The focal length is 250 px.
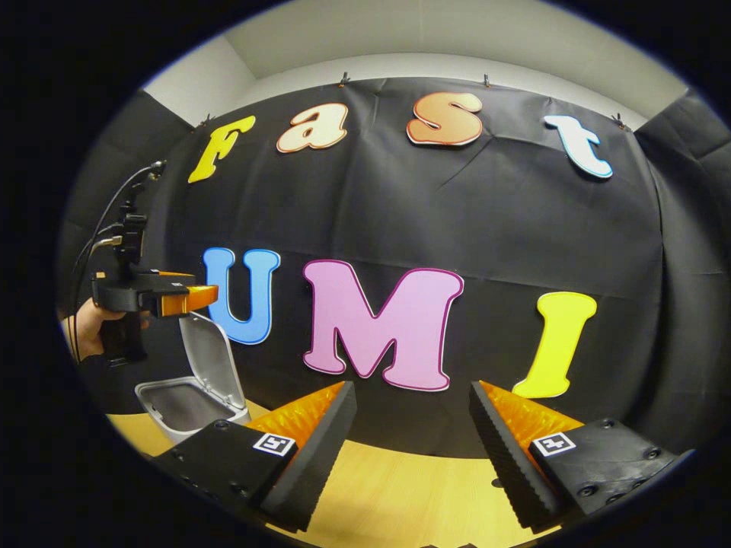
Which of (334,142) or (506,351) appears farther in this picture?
(334,142)

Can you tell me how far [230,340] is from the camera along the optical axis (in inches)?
25.36

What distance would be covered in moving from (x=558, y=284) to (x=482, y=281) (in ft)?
0.555

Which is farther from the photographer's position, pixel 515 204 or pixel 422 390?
pixel 422 390

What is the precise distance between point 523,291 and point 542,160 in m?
0.356

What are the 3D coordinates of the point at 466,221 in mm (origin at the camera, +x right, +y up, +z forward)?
(194, 118, 437)

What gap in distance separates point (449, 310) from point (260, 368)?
572 millimetres

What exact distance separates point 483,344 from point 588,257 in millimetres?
321

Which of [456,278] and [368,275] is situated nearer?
[456,278]

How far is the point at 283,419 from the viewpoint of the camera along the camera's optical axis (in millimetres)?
92

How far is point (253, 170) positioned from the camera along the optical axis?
622 mm

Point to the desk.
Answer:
[405, 502]

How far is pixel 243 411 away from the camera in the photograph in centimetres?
34.0

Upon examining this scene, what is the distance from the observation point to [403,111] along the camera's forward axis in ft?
1.661

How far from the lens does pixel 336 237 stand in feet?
1.705

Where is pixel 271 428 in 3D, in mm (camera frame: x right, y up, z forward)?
(-47, -77, 82)

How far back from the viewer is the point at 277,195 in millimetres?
586

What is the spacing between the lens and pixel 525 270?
1.300ft
